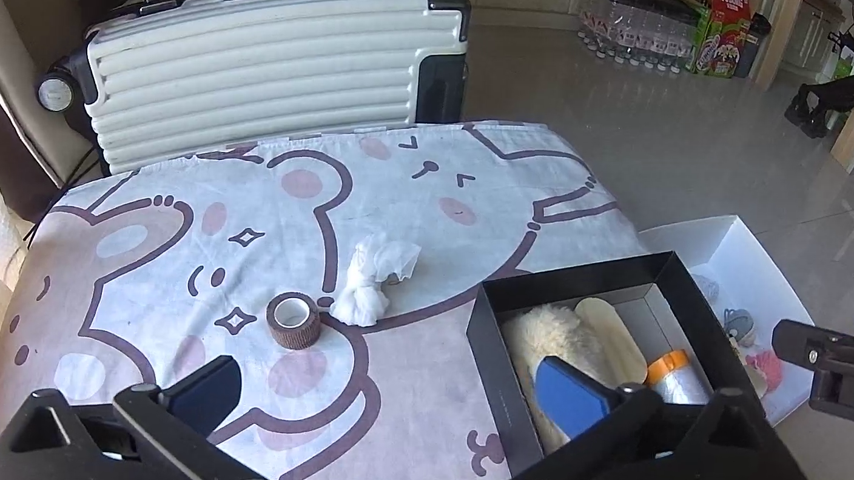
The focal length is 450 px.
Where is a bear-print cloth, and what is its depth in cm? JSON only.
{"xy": [151, 273], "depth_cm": 41.9}
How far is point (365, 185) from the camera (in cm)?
50.8
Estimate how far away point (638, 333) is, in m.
0.380
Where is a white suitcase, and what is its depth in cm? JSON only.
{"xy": [188, 68], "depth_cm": 45.3}
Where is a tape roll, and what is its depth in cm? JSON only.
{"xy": [293, 320], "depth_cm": 37.5}
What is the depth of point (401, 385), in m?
0.349
